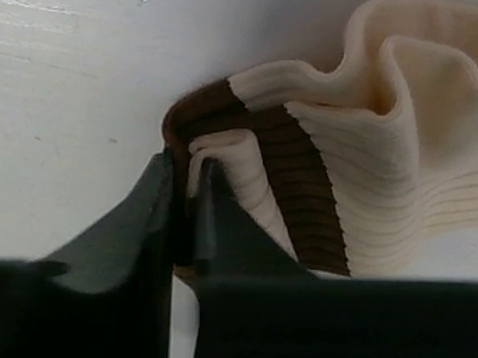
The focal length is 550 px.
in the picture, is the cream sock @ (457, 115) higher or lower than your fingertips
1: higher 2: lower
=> 1: higher
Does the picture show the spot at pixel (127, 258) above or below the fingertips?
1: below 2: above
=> 1: below
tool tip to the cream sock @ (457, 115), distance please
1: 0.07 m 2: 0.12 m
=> 1: 0.07 m
